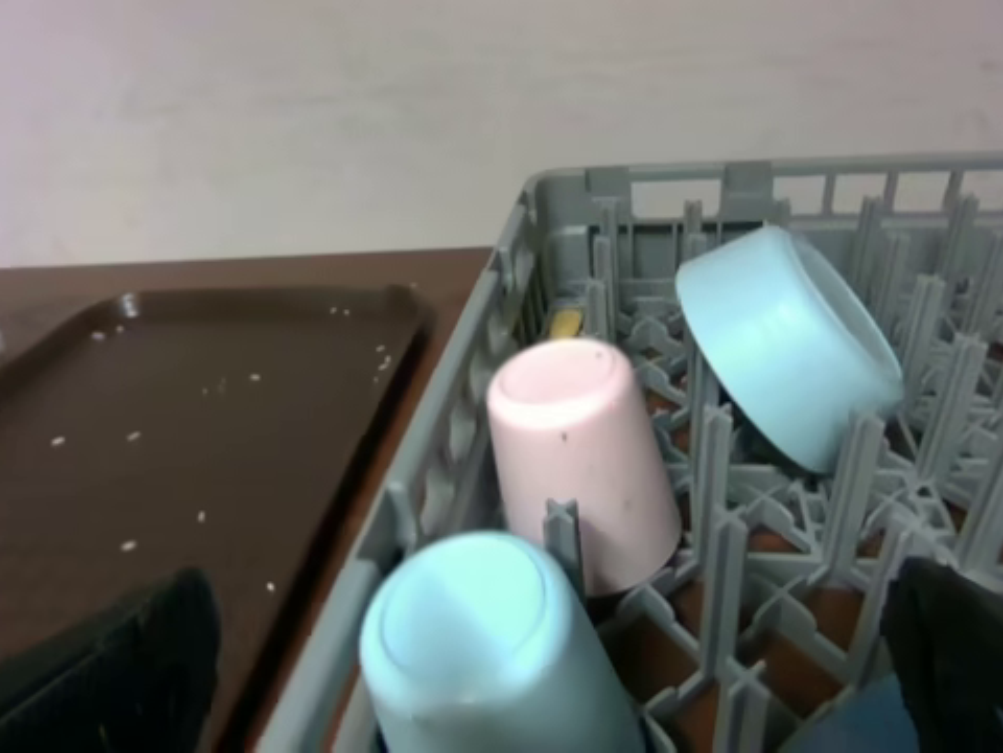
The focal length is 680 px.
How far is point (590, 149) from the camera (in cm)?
56.4
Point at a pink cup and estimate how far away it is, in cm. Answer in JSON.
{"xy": [571, 427], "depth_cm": 23.8}
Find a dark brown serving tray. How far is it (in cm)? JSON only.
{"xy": [47, 509], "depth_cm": 37.2}
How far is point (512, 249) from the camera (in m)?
0.386
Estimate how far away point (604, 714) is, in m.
0.179
